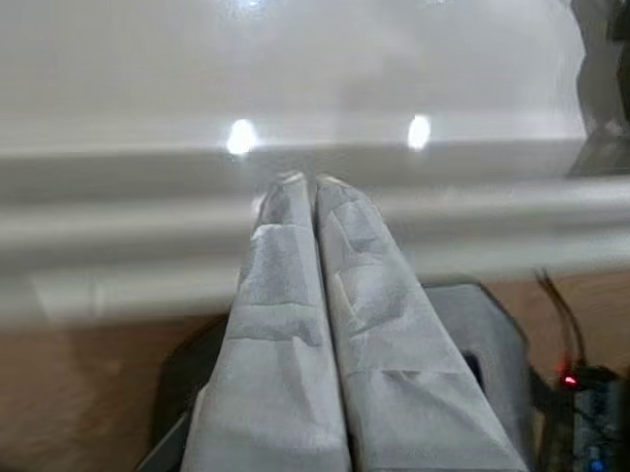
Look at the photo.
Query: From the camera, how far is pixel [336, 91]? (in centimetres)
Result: 54.0 cm
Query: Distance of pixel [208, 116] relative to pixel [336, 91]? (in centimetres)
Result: 10.5 cm
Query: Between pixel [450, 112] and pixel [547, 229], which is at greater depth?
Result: pixel [450, 112]
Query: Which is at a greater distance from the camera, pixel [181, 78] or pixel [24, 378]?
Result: pixel [24, 378]
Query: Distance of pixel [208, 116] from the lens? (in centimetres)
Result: 50.9 cm
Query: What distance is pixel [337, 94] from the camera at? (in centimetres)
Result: 54.1 cm
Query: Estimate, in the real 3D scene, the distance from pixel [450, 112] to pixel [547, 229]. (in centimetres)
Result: 20.5 cm
